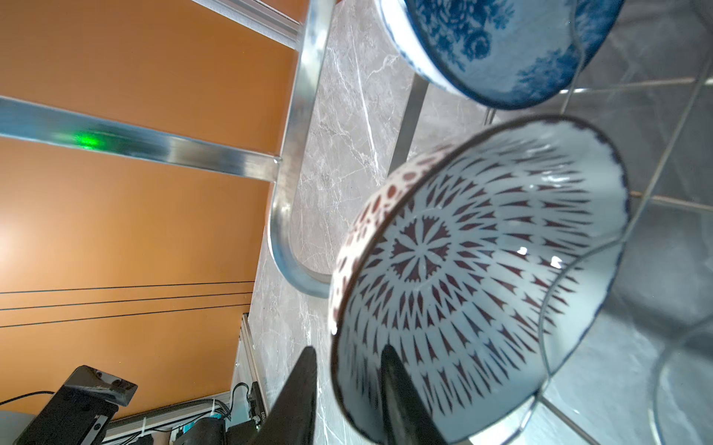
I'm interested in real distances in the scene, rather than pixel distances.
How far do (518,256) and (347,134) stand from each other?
0.270 metres

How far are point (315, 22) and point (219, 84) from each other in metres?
0.552

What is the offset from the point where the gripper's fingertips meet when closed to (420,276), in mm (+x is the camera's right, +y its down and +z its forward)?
(36, -23, 31)

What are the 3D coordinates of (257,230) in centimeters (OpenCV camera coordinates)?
(-25.6, 3.3, 69.8)

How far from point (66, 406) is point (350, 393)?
392 mm

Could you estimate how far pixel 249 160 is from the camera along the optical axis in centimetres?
11.8

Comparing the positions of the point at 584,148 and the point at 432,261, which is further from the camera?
the point at 432,261

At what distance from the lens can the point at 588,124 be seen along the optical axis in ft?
0.217

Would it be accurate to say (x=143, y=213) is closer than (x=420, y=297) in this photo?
No

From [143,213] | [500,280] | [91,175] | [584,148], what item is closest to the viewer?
[584,148]

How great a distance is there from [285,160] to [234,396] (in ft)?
2.550

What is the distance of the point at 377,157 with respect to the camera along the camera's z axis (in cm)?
28.4

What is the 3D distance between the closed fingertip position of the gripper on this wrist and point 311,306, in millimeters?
309

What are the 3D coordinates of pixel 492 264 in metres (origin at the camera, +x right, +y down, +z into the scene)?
(0.071, 0.022, 0.123)

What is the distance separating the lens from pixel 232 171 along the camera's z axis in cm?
11.7

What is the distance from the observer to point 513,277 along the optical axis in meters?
0.119

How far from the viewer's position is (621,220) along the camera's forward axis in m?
0.087

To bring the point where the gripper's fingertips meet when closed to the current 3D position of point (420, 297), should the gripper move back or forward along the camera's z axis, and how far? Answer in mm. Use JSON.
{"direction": "forward", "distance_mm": 32}

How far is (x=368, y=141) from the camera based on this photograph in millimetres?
300

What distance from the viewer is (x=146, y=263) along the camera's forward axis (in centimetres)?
59.1

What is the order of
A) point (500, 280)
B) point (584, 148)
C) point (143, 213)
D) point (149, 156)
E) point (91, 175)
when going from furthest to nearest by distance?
point (143, 213)
point (91, 175)
point (500, 280)
point (149, 156)
point (584, 148)

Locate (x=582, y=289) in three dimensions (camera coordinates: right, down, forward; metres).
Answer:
(0.096, 0.028, 0.103)

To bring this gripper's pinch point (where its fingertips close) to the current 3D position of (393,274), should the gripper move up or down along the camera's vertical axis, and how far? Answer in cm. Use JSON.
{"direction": "up", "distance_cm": 2.5}

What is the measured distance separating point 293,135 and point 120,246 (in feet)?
2.147

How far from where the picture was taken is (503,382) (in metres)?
0.110

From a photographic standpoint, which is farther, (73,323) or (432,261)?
(73,323)

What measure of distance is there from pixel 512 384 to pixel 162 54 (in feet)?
2.270
